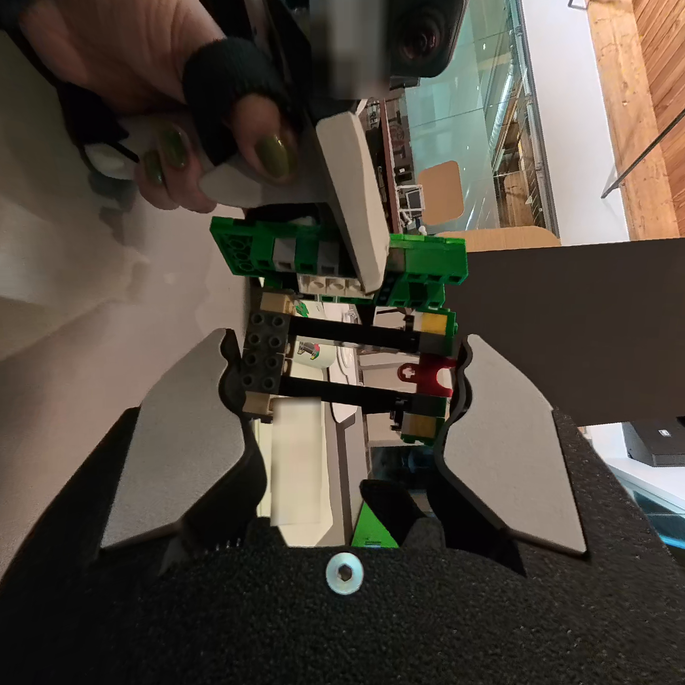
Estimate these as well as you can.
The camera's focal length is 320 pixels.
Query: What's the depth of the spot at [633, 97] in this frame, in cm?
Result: 348.9 centimetres.
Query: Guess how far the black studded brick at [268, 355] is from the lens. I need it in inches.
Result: 4.8 inches.
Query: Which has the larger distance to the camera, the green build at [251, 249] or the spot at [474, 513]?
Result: The green build at [251, 249].
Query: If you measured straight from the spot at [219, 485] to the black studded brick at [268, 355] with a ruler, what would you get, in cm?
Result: 6.1 centimetres.
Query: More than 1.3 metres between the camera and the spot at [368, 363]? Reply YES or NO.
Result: YES.
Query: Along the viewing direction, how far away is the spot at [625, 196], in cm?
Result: 341.6 centimetres.
